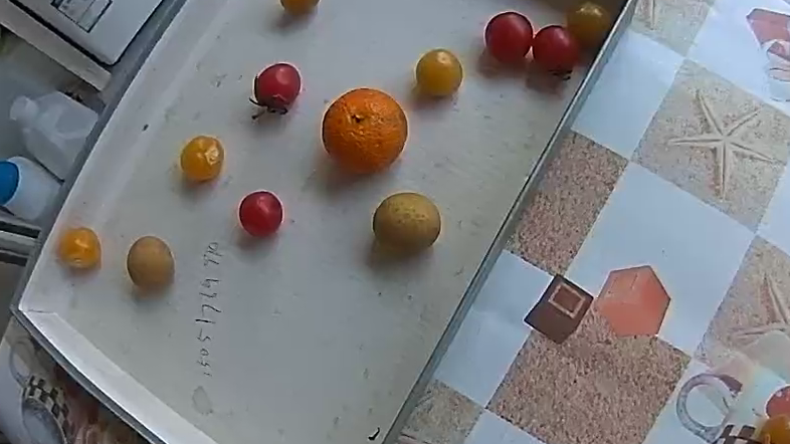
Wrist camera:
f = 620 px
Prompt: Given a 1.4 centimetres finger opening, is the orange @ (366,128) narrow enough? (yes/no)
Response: no

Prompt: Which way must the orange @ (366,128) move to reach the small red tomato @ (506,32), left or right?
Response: right

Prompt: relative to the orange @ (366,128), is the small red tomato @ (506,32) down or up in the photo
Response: up

